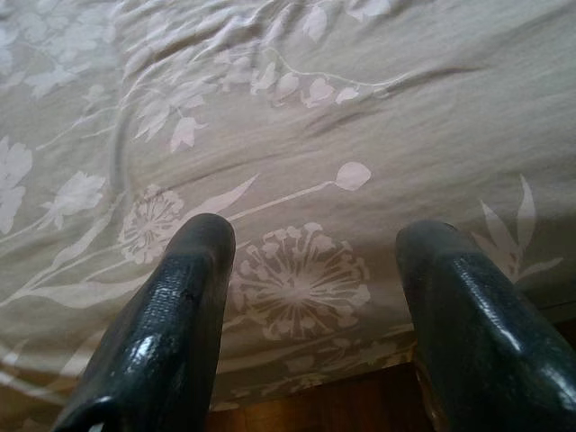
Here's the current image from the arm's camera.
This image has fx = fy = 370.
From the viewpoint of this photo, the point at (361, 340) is 10 in away.
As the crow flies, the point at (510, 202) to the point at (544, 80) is 3 in.
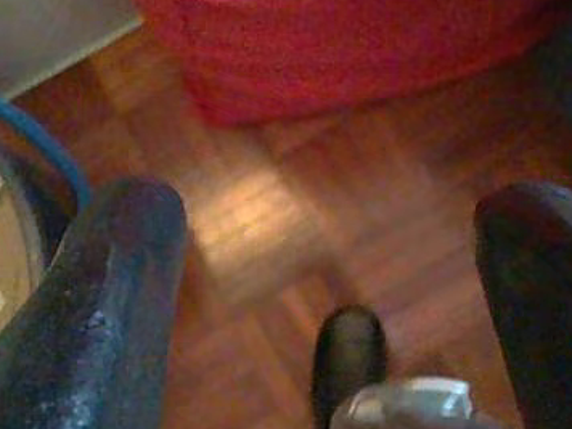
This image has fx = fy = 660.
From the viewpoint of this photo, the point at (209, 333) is 26 in away.
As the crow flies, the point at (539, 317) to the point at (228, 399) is 24 in.
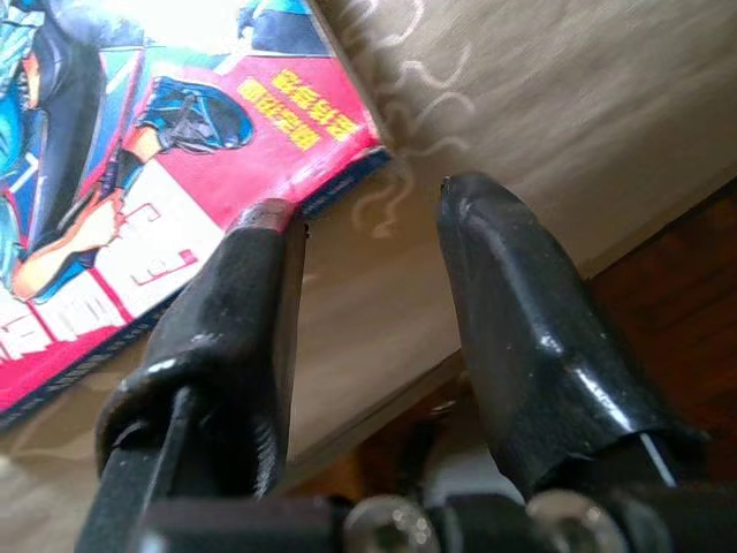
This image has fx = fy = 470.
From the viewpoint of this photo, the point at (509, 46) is 4 in away.
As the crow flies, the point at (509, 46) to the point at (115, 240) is 5 in.
